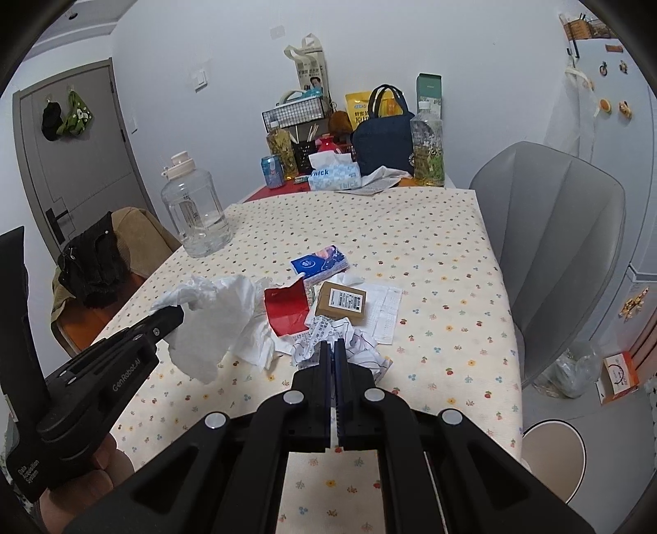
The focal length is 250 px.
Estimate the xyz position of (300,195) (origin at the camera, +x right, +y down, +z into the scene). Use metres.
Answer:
(-0.075, -0.233, 0.652)

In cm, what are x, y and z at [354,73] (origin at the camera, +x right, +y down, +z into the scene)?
(10.4, -84.6, 76.0)

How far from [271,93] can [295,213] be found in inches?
30.08

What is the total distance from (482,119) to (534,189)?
0.517 meters

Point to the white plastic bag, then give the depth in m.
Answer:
[214, 316], 0.206 m

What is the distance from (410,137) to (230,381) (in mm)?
709

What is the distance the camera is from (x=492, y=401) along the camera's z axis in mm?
176

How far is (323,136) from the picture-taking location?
693mm

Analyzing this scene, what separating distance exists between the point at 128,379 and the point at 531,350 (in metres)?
0.700

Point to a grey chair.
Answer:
(563, 247)

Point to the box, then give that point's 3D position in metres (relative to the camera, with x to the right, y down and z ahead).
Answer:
(343,304), at (0.015, 0.022, 0.249)

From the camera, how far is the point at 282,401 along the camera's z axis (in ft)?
0.245

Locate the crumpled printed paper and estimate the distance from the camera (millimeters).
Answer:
(353, 341), 152 millimeters

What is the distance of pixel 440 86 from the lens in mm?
648

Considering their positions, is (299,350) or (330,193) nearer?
(299,350)

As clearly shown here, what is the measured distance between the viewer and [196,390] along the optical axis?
9.52 inches

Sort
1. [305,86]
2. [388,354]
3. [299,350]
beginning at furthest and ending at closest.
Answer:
[305,86] > [388,354] > [299,350]

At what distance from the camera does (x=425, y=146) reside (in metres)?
0.538

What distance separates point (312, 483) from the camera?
15.5 cm

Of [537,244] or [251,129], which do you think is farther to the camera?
[251,129]

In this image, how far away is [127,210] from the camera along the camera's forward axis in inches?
22.98
